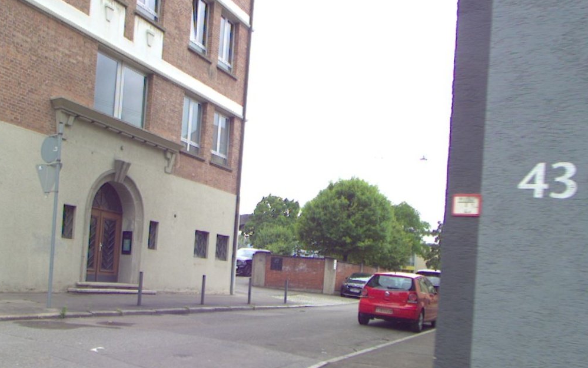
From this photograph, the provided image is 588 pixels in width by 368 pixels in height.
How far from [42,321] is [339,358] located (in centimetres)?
583

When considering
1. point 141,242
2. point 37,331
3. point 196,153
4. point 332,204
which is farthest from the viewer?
point 332,204

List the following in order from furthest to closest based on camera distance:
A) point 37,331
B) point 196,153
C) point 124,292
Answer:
1. point 196,153
2. point 124,292
3. point 37,331

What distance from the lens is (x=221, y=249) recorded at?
2307 centimetres

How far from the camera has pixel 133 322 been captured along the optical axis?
38.8 ft

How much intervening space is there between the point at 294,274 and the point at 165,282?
43.5 ft

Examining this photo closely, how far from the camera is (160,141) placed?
18.9 m

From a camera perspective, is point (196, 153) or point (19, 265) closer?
point (19, 265)

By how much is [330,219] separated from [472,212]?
1238 inches

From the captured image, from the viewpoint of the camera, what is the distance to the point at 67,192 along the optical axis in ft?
50.8

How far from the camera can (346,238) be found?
3678cm

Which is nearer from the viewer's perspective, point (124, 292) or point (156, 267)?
point (124, 292)

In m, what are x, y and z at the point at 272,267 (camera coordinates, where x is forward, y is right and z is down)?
(31.60, -1.18, 4.38)

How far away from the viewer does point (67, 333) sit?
9114mm

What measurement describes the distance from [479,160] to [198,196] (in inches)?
645

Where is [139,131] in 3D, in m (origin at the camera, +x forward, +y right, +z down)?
(17.87, -4.79, -1.56)

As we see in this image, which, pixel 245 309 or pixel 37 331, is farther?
pixel 245 309

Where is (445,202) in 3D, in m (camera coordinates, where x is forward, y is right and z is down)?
(5.81, 1.43, 0.19)

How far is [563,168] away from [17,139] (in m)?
12.6

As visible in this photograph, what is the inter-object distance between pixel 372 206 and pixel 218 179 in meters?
16.5

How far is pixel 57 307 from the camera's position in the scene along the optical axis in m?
12.1

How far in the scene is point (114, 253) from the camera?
2004cm

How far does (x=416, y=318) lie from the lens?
1484 cm
